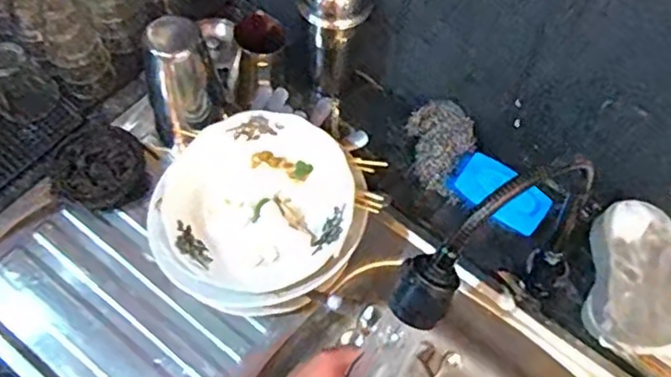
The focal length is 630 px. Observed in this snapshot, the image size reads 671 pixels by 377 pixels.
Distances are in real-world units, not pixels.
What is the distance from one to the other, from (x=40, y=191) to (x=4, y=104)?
126 mm

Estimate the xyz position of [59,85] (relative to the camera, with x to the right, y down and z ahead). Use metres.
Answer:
(-0.341, -0.127, 0.791)

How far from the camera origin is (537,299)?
697 millimetres

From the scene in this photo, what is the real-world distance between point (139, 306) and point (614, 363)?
0.52 meters

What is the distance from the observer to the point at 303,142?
2.138ft

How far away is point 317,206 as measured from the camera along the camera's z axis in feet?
2.05

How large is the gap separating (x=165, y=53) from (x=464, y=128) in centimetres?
36.0

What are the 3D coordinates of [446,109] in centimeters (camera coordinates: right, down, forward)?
(13.6, -9.7, 77.5)

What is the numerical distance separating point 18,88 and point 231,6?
12.13 inches

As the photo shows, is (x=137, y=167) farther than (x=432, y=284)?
Yes

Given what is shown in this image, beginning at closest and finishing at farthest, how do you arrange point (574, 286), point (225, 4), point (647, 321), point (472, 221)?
point (472, 221) → point (647, 321) → point (574, 286) → point (225, 4)

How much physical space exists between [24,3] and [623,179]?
2.324 ft

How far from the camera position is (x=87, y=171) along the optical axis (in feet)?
2.39

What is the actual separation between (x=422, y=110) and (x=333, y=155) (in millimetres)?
191

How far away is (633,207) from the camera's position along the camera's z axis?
63.3cm

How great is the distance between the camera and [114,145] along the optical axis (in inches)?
29.56

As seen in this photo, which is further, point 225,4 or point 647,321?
point 225,4

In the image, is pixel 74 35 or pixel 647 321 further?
pixel 74 35

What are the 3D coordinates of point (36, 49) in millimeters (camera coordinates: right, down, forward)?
(-356, -165, 763)

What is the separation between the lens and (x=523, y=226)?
2.348 ft

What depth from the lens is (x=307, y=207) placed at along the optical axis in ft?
2.07

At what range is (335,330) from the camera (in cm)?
76.0

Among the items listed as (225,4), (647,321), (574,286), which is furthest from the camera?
(225,4)
